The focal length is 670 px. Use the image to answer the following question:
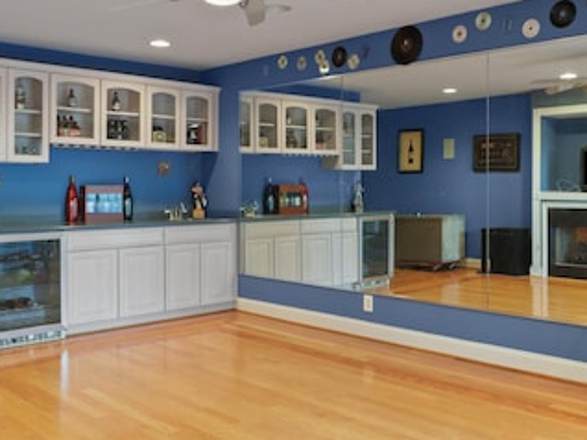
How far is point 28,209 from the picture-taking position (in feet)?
18.9

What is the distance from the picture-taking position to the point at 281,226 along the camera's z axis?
20.3 feet

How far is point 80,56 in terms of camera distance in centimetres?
594

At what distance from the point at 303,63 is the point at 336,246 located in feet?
5.21

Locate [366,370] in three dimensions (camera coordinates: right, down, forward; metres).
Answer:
(0.47, 0.96, 4.37)

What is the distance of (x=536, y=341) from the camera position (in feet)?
14.0

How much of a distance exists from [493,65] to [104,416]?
3.25m

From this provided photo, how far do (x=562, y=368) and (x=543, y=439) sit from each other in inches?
41.2

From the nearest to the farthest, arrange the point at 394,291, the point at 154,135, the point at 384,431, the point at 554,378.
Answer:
the point at 384,431, the point at 554,378, the point at 394,291, the point at 154,135

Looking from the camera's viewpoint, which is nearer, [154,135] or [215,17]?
[215,17]

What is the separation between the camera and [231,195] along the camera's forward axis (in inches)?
257

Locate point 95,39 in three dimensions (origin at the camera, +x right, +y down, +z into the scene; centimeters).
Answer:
(-159, -144, 536)

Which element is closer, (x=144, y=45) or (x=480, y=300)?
(x=480, y=300)

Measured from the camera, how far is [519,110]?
4.48 m

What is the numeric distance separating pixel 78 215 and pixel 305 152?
6.82 feet

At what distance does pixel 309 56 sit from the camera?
5682 millimetres

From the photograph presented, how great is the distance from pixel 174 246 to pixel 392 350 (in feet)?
7.15

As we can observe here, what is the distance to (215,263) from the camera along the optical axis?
6.28 metres

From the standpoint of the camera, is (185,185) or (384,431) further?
(185,185)

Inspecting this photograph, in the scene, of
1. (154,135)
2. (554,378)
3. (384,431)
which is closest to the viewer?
(384,431)

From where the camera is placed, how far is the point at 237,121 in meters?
6.42

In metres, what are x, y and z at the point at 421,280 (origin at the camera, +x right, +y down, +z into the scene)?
(0.97, 0.45, 5.08)

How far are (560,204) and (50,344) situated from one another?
12.4 ft
